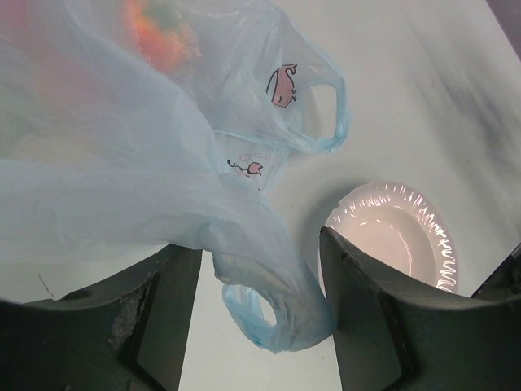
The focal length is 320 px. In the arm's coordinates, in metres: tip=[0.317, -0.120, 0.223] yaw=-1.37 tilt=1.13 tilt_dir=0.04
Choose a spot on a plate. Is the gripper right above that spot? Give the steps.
Plate: pixel (387, 219)
Spot straight below the gripper: (203, 250)
Gap right in the picture ~ 0.239 m
Gap up in the picture ~ 0.041 m
Picture right, in the arm's axes = (cos(yaw), sin(yaw)) = (cos(-1.37), sin(-1.37)) = (0.199, -0.980)
Picture up, in the arm's axes = (-sin(yaw), cos(yaw)) = (0.980, 0.199)
Move = gap right * picture right + gap up * picture up = 0.239 * (0.199, -0.980) + 0.041 * (0.980, 0.199) = (0.088, -0.226) m
New position = tip + move = (0.317, -0.120) + (0.088, -0.226) = (0.405, -0.346) m
Distance to move = sqrt(0.088**2 + (-0.226)**2) = 0.243 m
Lined up (within 0.02 m)? 0.243 >= 0.02, so no
